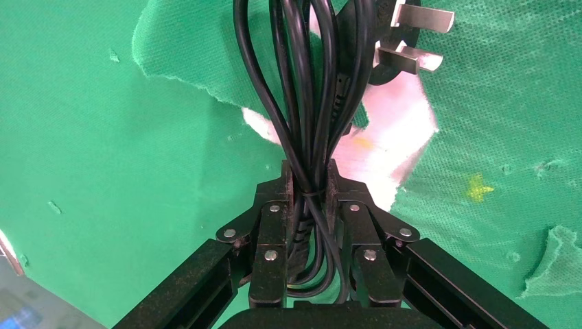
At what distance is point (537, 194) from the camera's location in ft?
0.43

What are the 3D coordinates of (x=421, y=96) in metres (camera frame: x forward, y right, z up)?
(0.126, 0.057, 0.029)

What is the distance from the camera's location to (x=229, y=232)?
0.11 metres

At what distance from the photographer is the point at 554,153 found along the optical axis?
120mm

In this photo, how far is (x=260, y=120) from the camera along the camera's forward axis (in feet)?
0.51

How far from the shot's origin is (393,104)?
132 millimetres

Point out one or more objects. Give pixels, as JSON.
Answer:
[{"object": "pronged plug", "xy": [406, 33]}]

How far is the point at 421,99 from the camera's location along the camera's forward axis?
0.13 m

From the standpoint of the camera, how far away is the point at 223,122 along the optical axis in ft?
0.54

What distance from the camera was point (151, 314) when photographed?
75 mm

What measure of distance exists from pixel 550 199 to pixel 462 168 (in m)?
0.04

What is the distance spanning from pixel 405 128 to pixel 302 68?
5.7cm

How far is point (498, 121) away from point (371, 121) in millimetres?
49

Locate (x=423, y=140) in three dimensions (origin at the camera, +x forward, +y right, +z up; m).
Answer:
(0.137, 0.063, 0.011)

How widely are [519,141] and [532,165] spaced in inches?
0.50
